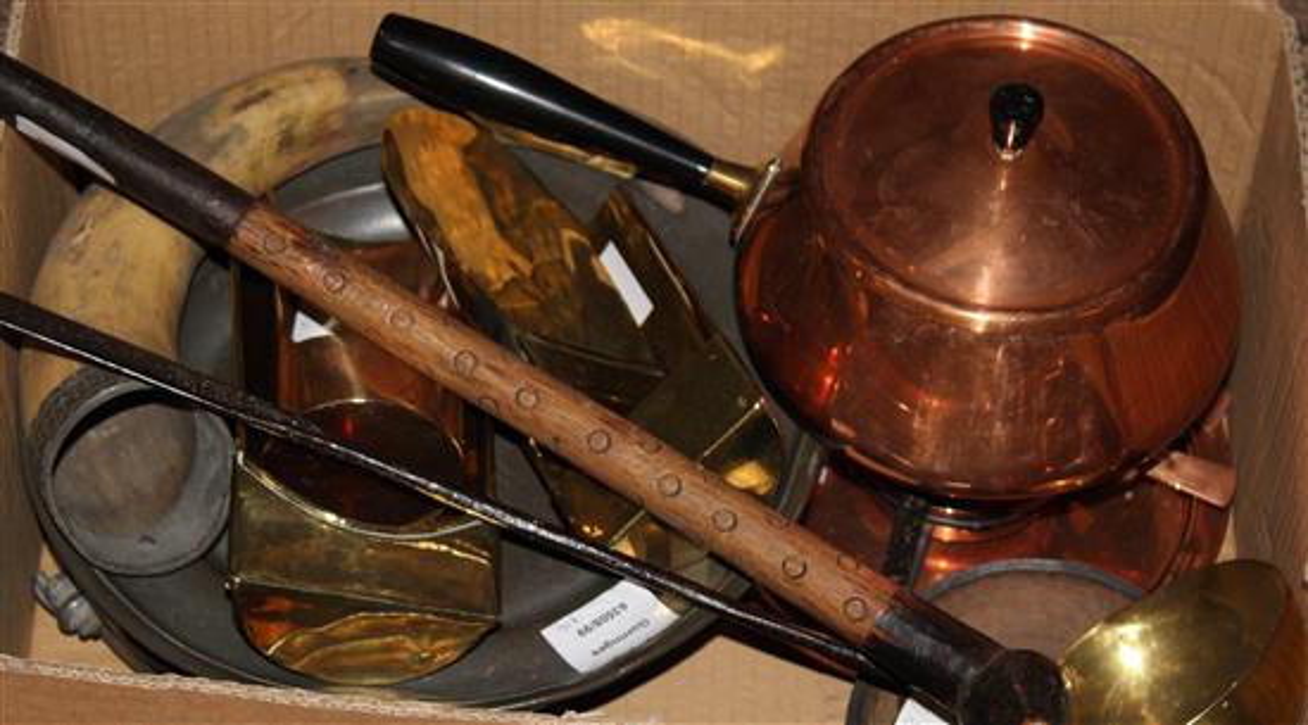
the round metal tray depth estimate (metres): 1.5
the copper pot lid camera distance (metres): 1.4
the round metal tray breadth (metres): 0.3
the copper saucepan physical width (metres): 0.2
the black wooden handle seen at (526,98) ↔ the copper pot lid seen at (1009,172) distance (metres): 0.2
